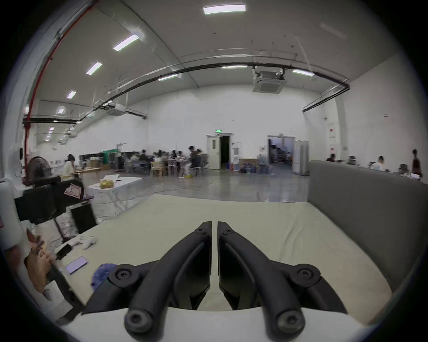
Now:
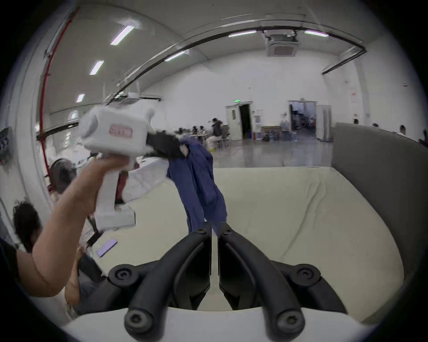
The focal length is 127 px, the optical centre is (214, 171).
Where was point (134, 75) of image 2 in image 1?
[126, 87]
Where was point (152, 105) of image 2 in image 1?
[136, 122]
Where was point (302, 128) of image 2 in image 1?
[279, 161]
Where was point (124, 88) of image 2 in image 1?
[113, 97]
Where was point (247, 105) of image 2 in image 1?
[228, 136]
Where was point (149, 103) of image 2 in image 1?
[133, 119]
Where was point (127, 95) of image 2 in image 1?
[114, 106]
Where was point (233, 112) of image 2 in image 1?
[213, 141]
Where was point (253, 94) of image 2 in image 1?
[234, 127]
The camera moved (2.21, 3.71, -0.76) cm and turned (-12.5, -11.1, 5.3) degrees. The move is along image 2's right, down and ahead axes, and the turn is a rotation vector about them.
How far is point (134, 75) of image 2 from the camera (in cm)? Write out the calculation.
Match in image 1: (126, 87)
Lens distortion: too large to triangulate
Depth ≈ 480.2 cm
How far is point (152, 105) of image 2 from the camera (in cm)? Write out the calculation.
Match in image 1: (136, 122)
Lens distortion: too large to triangulate
Depth ≈ 813.0 cm
